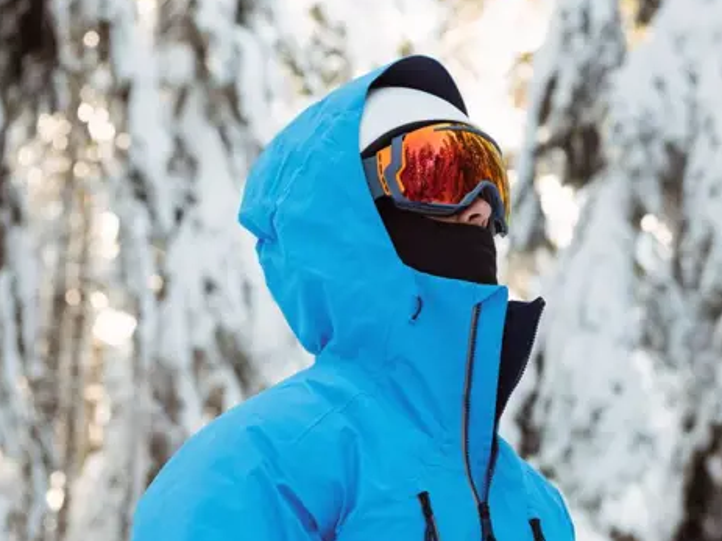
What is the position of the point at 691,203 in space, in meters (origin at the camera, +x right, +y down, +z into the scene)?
(0.97, -0.20, 3.87)

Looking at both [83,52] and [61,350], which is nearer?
[83,52]

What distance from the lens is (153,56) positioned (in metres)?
5.57

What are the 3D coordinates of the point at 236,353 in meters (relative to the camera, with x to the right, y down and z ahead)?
(-0.52, 0.34, 5.48)

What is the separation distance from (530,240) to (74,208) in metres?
2.89

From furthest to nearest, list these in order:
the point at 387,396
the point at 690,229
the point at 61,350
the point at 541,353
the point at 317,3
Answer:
1. the point at 61,350
2. the point at 317,3
3. the point at 541,353
4. the point at 690,229
5. the point at 387,396

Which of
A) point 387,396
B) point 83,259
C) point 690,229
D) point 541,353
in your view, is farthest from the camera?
point 83,259

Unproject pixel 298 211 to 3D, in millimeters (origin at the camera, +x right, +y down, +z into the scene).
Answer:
(-69, -66, 1469)

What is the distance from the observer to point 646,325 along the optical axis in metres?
4.62

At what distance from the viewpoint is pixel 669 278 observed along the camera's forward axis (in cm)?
464

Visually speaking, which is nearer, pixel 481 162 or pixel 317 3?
pixel 481 162

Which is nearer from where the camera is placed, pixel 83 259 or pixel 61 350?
pixel 83 259

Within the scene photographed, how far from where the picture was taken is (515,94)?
713cm

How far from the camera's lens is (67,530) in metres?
6.15

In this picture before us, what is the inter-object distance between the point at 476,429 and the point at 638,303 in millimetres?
3287

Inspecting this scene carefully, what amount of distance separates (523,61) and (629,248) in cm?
305

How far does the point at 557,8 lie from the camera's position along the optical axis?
495 cm

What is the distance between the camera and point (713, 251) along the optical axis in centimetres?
376

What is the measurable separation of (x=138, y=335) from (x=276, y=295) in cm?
392

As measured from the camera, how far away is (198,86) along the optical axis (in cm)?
569

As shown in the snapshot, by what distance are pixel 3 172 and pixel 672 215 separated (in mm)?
2463

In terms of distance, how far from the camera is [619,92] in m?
4.11

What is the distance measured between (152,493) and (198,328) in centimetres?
406
